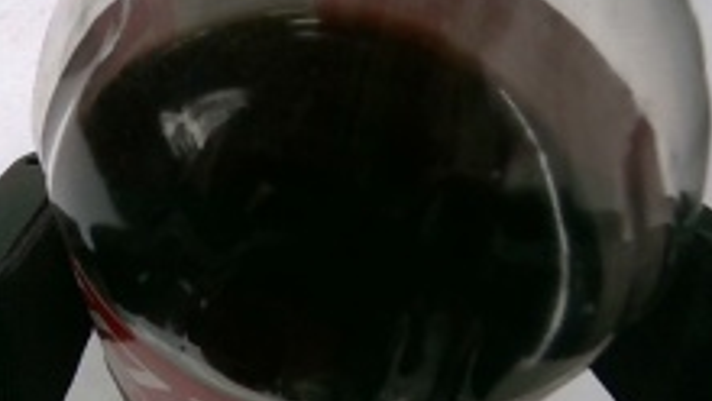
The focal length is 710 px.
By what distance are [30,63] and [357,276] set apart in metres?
0.189

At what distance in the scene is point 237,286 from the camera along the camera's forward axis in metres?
0.062

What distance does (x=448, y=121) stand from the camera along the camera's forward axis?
6.3 cm

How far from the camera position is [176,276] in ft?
0.207

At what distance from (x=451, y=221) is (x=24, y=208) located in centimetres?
5.2

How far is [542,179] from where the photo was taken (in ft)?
0.216

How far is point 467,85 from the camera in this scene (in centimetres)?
6.4

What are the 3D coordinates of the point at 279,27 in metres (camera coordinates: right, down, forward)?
(-0.007, -0.016, 0.063)

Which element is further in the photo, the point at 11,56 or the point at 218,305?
the point at 11,56

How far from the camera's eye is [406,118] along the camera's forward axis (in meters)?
0.062

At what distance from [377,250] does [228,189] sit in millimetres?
14

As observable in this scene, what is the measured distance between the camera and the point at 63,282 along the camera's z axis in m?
0.084

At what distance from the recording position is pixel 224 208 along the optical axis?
6.2cm

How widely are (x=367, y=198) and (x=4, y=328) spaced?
4.1 centimetres

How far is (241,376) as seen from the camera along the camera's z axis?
64 millimetres

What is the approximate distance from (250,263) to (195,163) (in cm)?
1.0

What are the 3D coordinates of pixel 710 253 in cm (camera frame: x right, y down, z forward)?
(3.8, 0.6, 8.2)

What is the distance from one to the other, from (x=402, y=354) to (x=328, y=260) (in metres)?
0.011

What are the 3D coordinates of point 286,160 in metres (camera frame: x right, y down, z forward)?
(-0.006, -0.004, 0.061)

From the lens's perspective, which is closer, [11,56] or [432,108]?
[432,108]
